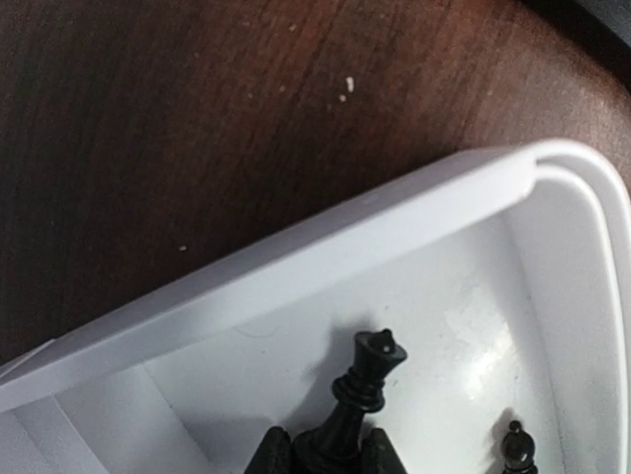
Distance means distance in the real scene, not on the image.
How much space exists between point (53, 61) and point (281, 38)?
0.07m

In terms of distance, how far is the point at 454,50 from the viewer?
0.249ft

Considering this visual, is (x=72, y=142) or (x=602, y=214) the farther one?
(x=72, y=142)

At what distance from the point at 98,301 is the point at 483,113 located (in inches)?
4.33

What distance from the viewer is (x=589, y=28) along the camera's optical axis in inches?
2.42

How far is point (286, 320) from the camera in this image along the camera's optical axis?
0.289 feet

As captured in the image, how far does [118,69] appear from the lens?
84 millimetres

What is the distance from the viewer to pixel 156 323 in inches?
1.95

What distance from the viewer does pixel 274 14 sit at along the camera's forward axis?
0.257 feet

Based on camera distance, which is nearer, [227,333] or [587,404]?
[587,404]

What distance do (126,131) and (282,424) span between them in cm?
8.5

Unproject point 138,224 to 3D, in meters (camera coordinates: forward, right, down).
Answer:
(0.092, -0.045, -0.003)

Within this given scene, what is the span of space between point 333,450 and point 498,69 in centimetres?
9.4

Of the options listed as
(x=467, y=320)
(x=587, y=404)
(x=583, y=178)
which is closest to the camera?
(x=583, y=178)

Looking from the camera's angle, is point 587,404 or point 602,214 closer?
point 602,214

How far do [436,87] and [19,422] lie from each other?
179mm

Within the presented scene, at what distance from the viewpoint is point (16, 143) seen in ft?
0.30

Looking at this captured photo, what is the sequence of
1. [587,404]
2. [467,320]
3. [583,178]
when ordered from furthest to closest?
[467,320] > [587,404] > [583,178]

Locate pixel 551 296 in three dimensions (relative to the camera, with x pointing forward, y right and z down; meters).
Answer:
(0.067, 0.047, 0.012)

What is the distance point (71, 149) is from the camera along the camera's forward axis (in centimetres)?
9.0

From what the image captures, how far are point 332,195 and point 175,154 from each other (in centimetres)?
3.9

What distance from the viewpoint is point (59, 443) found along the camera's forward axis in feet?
0.36

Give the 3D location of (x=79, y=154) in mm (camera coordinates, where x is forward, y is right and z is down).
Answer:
(90, -63, -22)
